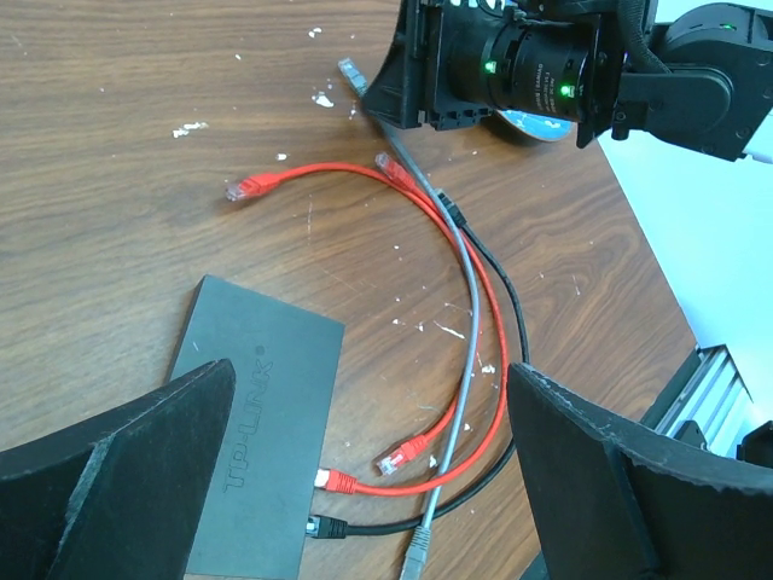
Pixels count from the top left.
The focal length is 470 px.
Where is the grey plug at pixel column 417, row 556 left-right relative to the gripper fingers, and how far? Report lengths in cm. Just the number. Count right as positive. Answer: 2.4
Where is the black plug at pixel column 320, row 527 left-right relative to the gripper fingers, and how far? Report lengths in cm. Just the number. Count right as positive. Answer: -3.7
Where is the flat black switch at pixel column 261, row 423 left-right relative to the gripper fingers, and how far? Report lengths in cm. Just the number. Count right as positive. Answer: -7.0
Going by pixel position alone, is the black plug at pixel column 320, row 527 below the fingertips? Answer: yes
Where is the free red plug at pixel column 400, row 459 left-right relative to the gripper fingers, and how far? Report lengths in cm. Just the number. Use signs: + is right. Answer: 1.3
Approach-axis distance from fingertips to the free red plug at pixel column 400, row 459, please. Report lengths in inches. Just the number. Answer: 2.2
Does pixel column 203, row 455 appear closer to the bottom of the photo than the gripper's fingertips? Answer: yes
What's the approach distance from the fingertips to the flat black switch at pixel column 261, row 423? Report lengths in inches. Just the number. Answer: 1.9
